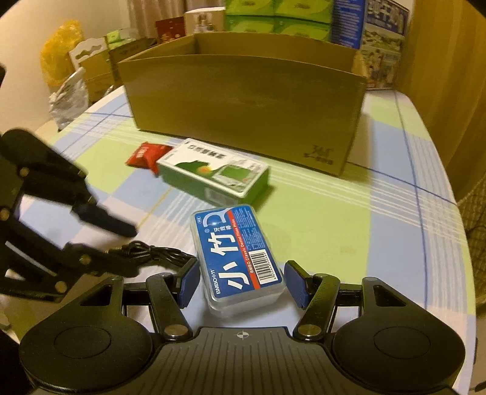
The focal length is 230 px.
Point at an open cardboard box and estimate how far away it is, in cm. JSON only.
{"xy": [243, 100], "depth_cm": 23.6}
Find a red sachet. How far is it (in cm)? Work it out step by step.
Location: (144, 155)
Edge pixels: (144, 169), (153, 143)
Size in pixels = √((153 - 144)² + (169 - 143)²) = 28 px
Actual size ≈ 3.5 cm
Depth = focal length · actual size / size in pixels = 230 · 3.5 / 28 = 28.8 cm
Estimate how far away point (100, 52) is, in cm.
84.6
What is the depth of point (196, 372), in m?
0.040
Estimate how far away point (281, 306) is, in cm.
16.7
